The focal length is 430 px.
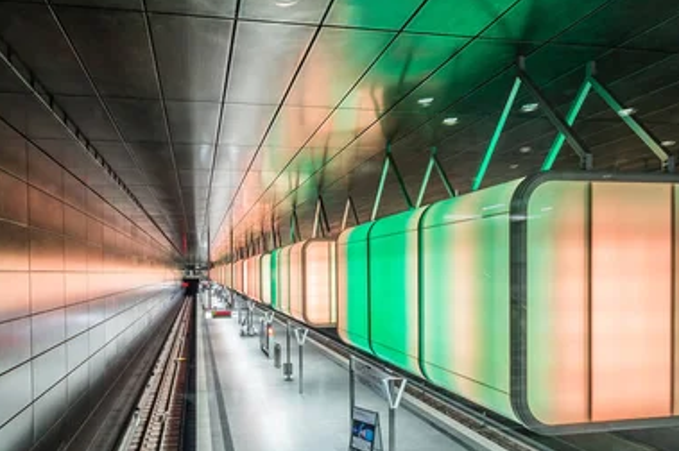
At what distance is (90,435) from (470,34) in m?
9.27

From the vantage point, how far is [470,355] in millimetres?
2946

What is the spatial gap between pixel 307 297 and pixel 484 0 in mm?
5019

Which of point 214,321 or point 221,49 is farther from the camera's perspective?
point 214,321

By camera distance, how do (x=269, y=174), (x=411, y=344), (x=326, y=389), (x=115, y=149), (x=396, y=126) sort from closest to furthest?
(x=411, y=344), (x=396, y=126), (x=115, y=149), (x=269, y=174), (x=326, y=389)

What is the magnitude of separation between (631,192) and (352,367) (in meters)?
7.34

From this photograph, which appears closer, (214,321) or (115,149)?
(115,149)

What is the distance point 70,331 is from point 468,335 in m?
6.91

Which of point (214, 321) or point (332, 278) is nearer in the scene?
point (332, 278)

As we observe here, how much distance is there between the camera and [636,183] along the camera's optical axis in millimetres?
2762

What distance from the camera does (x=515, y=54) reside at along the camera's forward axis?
3.44 metres

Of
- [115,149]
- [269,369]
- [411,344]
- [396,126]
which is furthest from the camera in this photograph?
[269,369]

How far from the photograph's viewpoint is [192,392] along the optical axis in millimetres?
12667

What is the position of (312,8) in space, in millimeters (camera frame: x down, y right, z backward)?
(-1202, -177, -2603)

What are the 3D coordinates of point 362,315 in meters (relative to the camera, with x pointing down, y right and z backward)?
(1.04, 0.23, -4.87)

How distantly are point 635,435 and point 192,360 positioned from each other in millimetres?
14982

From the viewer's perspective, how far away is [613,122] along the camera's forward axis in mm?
5254

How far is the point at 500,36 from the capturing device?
125 inches

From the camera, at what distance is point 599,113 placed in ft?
16.0

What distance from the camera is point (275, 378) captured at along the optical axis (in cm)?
1382

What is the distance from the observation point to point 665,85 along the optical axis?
4.15 meters

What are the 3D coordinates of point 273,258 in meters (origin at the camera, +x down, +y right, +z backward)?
(0.82, -1.62, -10.12)

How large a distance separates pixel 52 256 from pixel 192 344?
675 inches
